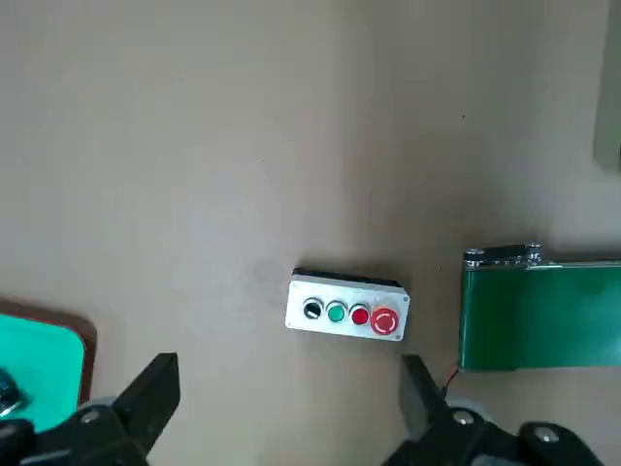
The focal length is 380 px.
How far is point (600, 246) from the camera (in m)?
0.584
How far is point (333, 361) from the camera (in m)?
0.618
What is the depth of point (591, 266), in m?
0.522
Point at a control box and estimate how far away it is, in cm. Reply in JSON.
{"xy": [347, 305], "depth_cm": 52.7}
